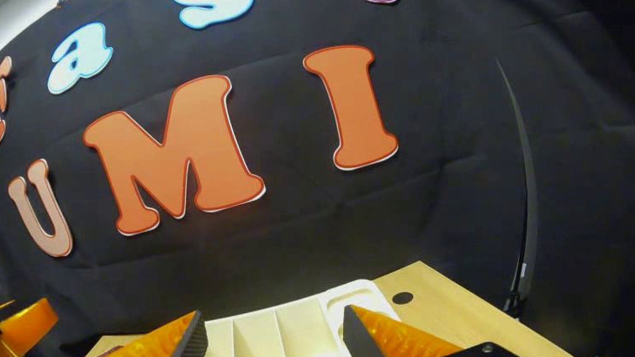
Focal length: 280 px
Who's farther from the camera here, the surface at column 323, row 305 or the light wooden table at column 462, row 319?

The light wooden table at column 462, row 319.

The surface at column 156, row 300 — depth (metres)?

Roughly 0.522m.

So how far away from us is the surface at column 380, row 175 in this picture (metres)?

Roughly 0.612m.

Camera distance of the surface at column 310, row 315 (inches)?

Roughly 15.6in.

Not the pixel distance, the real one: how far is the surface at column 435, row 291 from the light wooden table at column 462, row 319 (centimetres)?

Roughly 14.3cm.

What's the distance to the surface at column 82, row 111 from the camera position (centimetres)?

Roughly 41.7cm.

